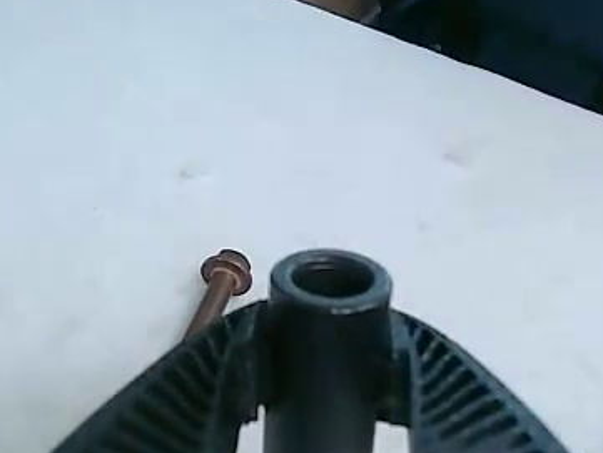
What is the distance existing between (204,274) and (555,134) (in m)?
0.256

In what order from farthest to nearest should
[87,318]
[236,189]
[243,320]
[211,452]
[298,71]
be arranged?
[298,71] → [236,189] → [87,318] → [243,320] → [211,452]

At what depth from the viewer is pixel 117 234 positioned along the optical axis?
33.3cm

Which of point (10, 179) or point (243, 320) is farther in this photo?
point (10, 179)

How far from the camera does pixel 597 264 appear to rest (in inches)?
14.28

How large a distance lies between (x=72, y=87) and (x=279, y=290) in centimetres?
33.5

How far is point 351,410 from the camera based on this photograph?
125mm

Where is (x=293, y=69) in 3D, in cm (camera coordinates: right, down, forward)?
(-0.5, -9.9, 47.4)

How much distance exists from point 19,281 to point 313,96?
213mm

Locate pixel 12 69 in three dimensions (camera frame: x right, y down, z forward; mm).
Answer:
(-160, -87, 429)

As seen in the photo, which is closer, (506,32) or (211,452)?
(211,452)

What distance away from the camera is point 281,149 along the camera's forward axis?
40.3cm

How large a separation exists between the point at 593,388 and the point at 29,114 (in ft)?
0.987

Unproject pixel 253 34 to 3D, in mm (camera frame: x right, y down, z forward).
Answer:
(-32, -128, 503)

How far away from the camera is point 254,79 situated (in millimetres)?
458

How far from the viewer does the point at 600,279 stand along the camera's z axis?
0.354 metres

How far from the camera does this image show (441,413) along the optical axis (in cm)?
10.2

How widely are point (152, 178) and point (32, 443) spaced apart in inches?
5.90

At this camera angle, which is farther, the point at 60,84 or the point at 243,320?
the point at 60,84

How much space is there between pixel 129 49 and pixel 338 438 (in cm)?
38.4

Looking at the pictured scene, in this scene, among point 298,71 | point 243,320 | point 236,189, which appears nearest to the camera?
point 243,320

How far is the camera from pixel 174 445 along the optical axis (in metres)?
0.097

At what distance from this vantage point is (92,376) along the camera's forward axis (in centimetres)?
27.4
